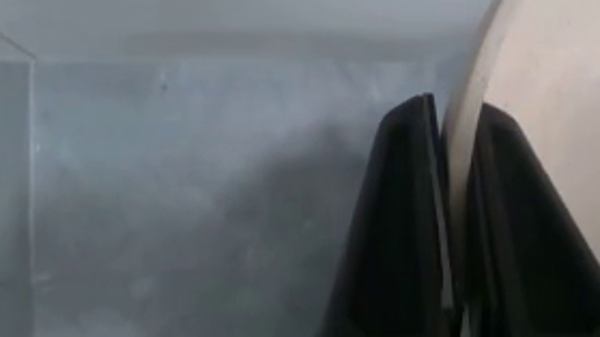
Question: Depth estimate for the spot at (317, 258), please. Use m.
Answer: 0.828 metres

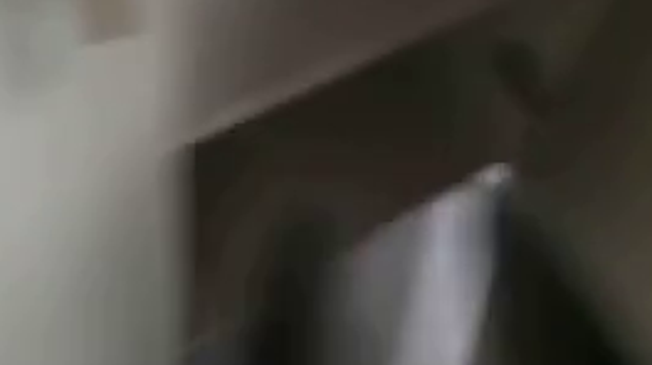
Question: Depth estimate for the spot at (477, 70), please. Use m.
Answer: 0.813 metres

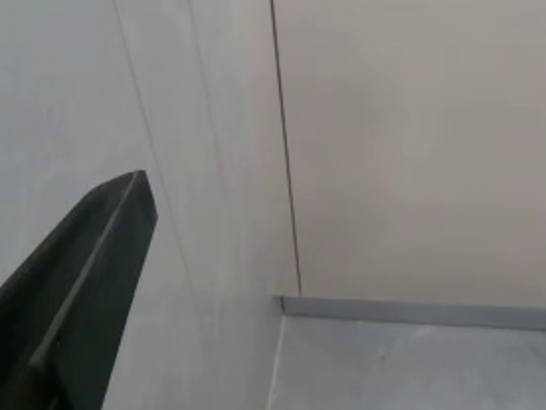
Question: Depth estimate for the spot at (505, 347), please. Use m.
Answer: 0.835 metres

